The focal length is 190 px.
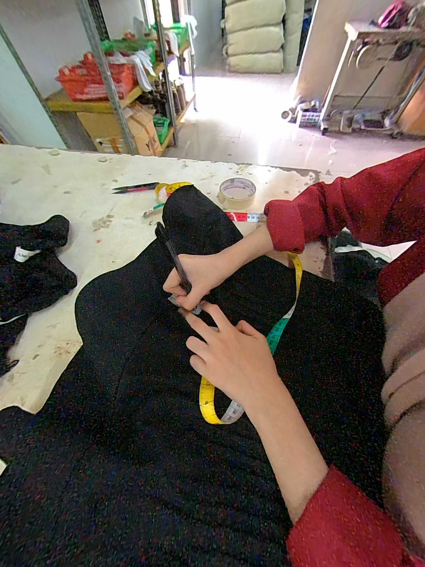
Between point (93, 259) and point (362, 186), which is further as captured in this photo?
point (93, 259)

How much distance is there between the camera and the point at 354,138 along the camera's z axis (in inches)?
75.75

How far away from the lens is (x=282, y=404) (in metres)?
0.196

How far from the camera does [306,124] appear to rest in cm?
206.6

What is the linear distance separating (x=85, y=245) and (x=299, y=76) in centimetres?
276.1

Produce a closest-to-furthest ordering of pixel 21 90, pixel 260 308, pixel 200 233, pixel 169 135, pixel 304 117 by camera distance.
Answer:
pixel 260 308 < pixel 200 233 < pixel 21 90 < pixel 169 135 < pixel 304 117

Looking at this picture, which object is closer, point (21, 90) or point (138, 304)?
point (138, 304)

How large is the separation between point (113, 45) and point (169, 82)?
24.98 inches

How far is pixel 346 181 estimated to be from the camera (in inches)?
11.91

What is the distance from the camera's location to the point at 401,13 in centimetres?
145.6

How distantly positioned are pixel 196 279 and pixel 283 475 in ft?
0.755

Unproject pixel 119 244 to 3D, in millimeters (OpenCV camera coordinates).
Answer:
(-189, -79, 382)

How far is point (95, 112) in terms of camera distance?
1.140 m

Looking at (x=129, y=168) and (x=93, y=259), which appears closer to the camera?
(x=93, y=259)

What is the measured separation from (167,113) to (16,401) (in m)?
2.646

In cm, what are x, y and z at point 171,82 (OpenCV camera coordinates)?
(-39.8, -196.0, 184.6)

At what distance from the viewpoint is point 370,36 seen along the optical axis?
4.981 feet

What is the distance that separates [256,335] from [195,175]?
43.4 centimetres

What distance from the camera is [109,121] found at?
1.190m

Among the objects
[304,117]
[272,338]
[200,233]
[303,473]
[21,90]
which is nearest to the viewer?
[303,473]

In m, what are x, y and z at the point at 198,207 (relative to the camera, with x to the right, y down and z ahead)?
(-0.027, -0.141, 0.351)

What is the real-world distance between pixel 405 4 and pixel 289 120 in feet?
3.124

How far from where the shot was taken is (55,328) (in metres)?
0.296
